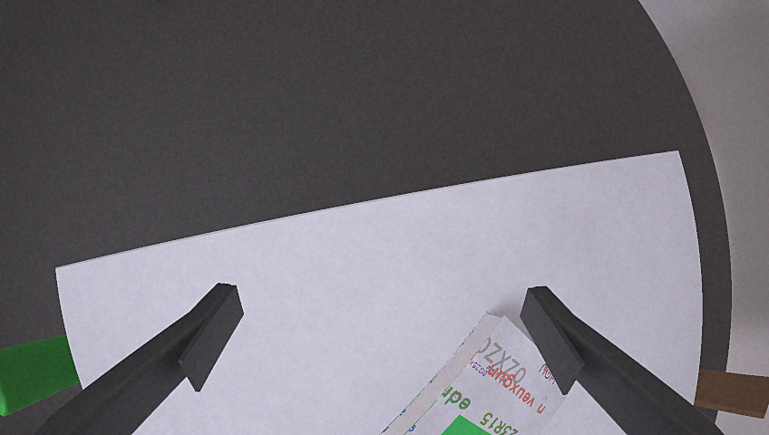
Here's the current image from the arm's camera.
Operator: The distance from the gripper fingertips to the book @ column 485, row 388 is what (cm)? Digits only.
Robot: 18
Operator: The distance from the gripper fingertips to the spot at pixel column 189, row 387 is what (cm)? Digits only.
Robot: 22
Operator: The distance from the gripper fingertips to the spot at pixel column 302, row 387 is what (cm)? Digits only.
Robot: 17
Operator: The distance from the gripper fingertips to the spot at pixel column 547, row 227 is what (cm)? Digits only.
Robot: 25
